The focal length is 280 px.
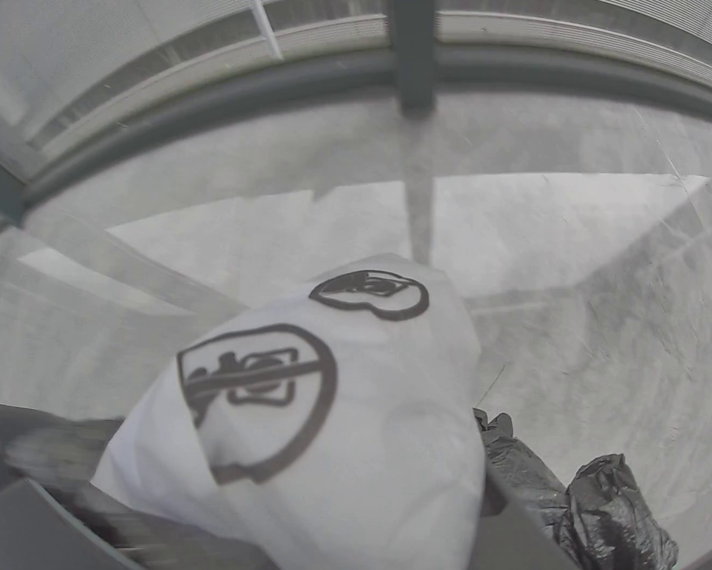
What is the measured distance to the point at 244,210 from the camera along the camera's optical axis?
408 millimetres

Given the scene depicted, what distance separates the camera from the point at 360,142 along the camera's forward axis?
16.00 inches

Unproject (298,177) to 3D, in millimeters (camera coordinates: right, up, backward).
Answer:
(-89, 159, -404)

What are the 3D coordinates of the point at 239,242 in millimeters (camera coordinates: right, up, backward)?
(-167, 58, -391)

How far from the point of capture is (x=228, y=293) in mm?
372

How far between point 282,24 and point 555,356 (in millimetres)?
685

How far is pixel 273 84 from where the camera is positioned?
0.447m

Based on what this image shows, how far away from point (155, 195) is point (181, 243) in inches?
6.36

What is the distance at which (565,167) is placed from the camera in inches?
13.64

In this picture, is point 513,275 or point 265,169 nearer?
point 513,275

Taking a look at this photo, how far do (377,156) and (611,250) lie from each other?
1.246 feet

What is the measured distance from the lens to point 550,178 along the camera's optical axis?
348 millimetres

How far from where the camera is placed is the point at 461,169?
0.377 m

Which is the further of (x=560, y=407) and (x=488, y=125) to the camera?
(x=488, y=125)

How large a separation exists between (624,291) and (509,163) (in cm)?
25.8

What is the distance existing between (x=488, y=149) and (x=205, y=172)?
487mm

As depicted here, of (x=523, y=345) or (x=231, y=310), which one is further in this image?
(x=231, y=310)

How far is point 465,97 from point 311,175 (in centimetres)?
31.3

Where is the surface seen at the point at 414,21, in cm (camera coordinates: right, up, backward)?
(6.0, 34.1, -26.8)

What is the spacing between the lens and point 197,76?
18.55 inches

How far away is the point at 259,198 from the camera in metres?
0.407
